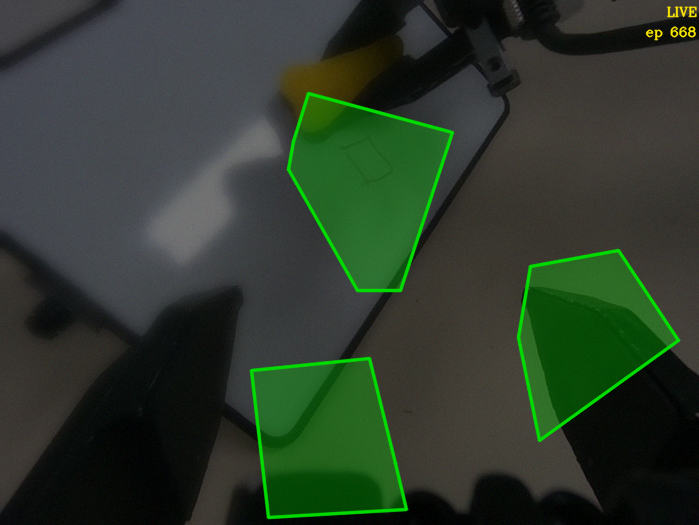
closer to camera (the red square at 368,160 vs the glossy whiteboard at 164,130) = The glossy whiteboard
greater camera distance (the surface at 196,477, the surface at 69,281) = The surface at 69,281
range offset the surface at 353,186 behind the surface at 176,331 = 15.5 centimeters
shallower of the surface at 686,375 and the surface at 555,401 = The surface at 686,375
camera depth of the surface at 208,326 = 8.0 centimeters
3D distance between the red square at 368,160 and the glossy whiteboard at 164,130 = 10.2 centimeters
